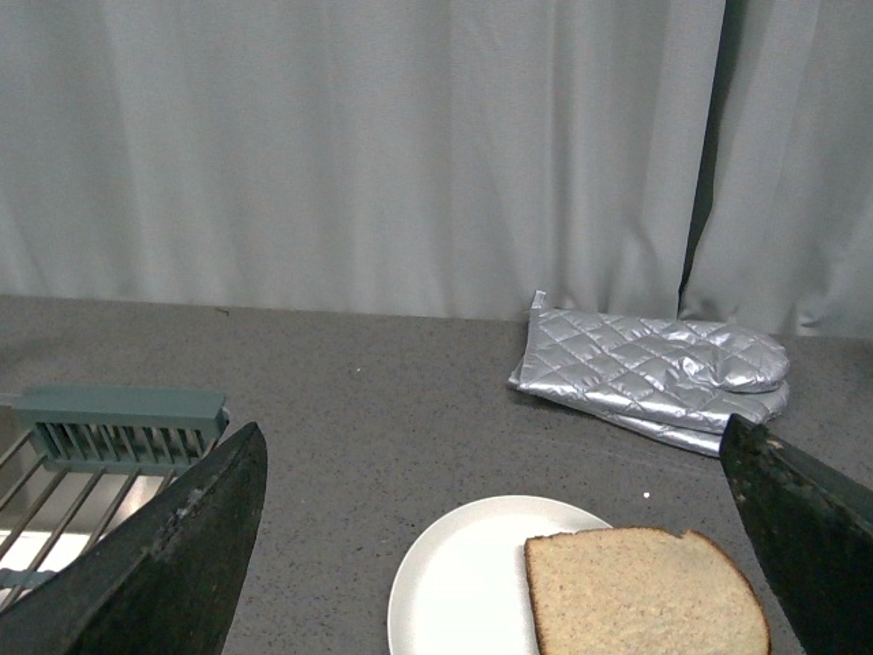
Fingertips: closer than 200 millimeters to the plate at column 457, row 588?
no
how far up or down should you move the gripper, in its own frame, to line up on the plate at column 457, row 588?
down 266 millimeters
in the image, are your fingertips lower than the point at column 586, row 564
no
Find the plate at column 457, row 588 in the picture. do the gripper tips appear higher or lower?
higher
